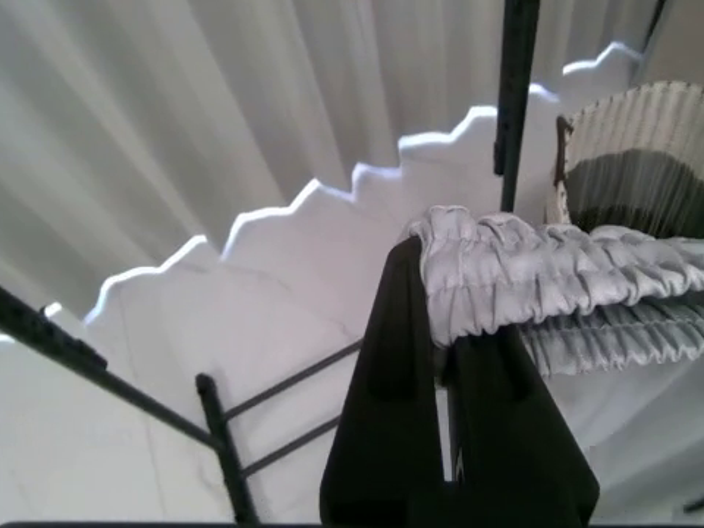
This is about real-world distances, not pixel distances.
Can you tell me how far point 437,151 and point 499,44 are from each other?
359 millimetres

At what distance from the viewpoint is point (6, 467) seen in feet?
3.87

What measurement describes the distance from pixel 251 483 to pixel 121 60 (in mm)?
942

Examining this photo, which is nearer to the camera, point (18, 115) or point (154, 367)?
point (18, 115)

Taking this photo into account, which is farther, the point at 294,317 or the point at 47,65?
the point at 294,317

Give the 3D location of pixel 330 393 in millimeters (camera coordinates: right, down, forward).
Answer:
(-46, 306, 1122)

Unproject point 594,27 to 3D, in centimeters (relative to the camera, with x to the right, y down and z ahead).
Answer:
(79.5, -77.5, 148.4)

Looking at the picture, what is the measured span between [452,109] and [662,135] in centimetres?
68.1

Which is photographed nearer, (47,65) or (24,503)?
(47,65)

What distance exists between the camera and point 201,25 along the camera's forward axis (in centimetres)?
104.4

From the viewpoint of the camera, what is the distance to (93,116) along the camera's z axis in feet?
3.58

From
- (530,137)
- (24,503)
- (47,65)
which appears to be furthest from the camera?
(530,137)

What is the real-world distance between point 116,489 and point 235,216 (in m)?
0.76

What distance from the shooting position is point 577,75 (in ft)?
5.22

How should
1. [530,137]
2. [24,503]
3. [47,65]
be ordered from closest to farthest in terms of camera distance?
1. [47,65]
2. [24,503]
3. [530,137]

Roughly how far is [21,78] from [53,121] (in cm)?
10.0

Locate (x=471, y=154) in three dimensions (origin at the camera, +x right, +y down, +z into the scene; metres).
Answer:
(0.385, -0.348, 1.487)

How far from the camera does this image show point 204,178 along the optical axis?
130.4 cm

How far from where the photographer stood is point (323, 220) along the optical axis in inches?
56.75

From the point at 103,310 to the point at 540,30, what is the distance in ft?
4.97

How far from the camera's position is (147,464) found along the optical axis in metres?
1.12

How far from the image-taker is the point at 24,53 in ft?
3.14

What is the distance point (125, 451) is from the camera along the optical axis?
3.754 feet
